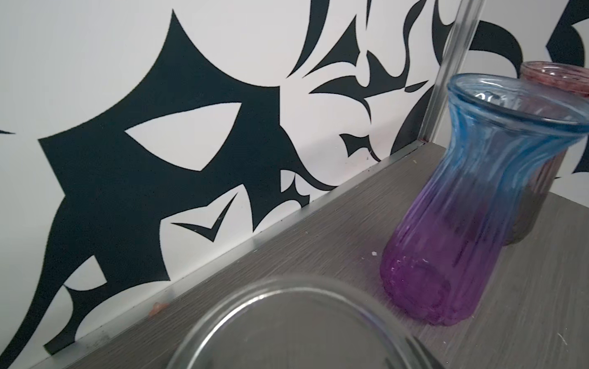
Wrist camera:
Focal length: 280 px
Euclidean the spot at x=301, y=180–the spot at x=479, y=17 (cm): 50.5
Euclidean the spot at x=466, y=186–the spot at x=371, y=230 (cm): 19.7
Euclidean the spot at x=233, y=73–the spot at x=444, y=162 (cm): 22.0
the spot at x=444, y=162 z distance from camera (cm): 24.6
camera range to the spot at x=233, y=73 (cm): 29.2
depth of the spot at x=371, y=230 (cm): 41.0
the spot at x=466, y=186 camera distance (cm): 22.5
